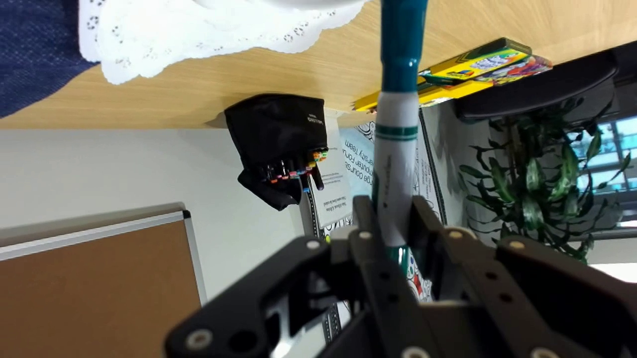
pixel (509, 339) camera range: 7.4 cm
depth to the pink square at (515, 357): no pink square in view
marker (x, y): (395, 164)
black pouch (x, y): (276, 126)
